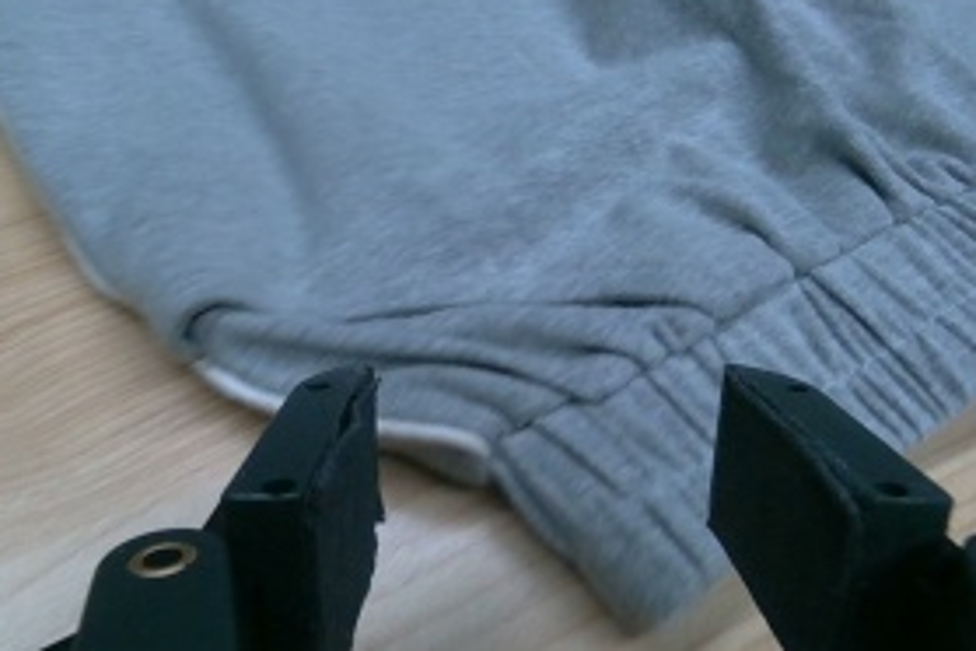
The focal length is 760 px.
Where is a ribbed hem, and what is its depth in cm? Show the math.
Location: (963, 292)
Edge pixels: (834, 261), (926, 430)
Span in pixels = √((926 - 834)² + (430 - 261)²) = 192 px
Physical span ≈ 4.3 cm
Depth = focal length · physical span / span in pixels = 760 · 4.3 / 192 = 17.0 cm
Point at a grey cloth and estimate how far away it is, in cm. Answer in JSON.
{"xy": [547, 183], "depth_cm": 18.1}
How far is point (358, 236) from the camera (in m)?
0.169
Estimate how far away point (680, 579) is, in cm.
12.2
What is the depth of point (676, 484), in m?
0.120
